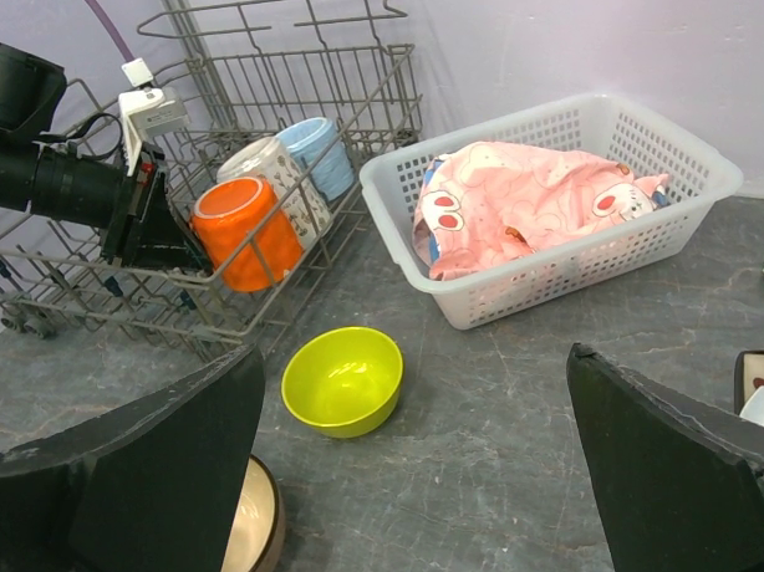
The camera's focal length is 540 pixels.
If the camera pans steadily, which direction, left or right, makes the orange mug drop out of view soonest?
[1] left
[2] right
2
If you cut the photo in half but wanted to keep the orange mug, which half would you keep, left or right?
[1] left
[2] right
1
